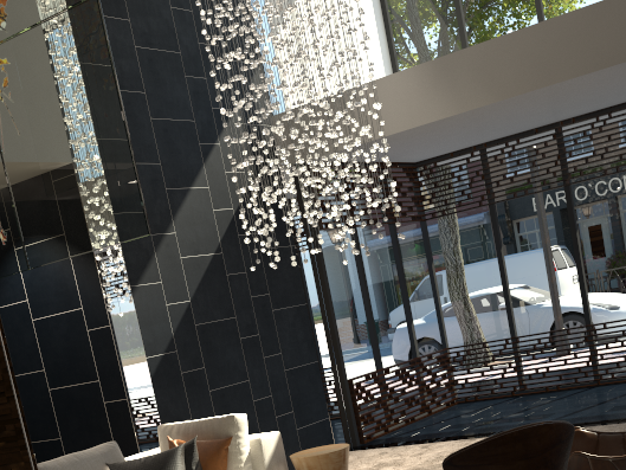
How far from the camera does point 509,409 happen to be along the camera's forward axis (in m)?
10.6

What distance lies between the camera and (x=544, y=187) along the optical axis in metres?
11.3

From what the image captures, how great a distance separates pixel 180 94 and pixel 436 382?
4498mm

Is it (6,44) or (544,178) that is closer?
(6,44)

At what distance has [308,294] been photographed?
9.94 metres

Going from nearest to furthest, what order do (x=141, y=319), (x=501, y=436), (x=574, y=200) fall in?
(x=501, y=436) → (x=141, y=319) → (x=574, y=200)

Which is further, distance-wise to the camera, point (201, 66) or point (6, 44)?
point (201, 66)

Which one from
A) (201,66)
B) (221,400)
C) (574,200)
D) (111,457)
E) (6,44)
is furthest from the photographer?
(574,200)

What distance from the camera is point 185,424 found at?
655cm

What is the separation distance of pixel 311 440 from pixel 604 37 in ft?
13.8

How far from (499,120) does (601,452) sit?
216 inches

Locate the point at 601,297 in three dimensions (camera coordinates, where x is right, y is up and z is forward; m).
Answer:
(3.07, -0.67, 10.99)

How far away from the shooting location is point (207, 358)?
28.0 ft

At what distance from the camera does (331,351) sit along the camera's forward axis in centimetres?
1008

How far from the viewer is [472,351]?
465 inches

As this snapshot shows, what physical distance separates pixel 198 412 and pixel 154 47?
9.76 feet

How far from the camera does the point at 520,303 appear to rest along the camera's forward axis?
11.5 m

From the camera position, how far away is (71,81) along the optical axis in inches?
105

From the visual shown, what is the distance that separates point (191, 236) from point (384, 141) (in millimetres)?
1752

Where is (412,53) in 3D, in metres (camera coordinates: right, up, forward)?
(1.11, 1.94, 12.12)

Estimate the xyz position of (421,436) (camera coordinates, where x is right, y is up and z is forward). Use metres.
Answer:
(1.07, -1.94, 9.83)

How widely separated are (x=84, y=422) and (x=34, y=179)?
551 centimetres

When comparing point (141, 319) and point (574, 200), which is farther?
point (574, 200)
